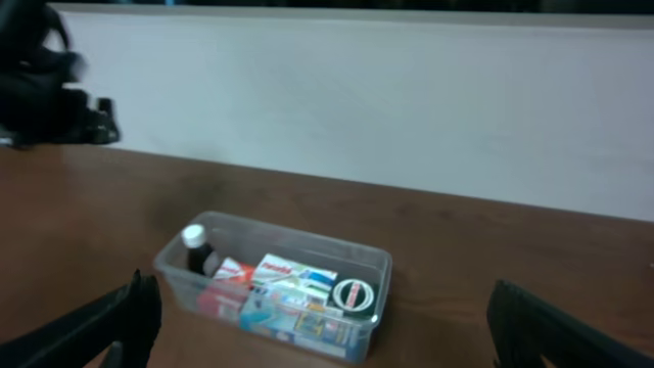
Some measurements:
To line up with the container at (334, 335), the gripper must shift right.
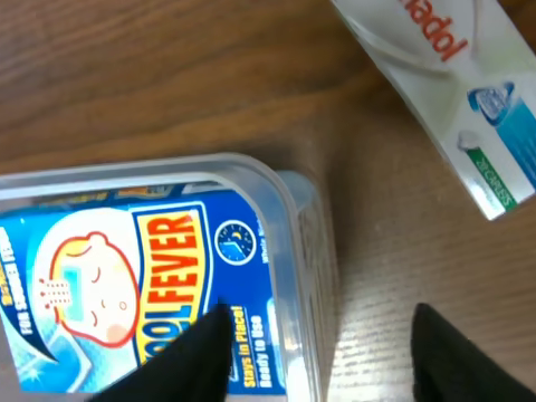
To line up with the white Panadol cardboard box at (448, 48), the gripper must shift right.
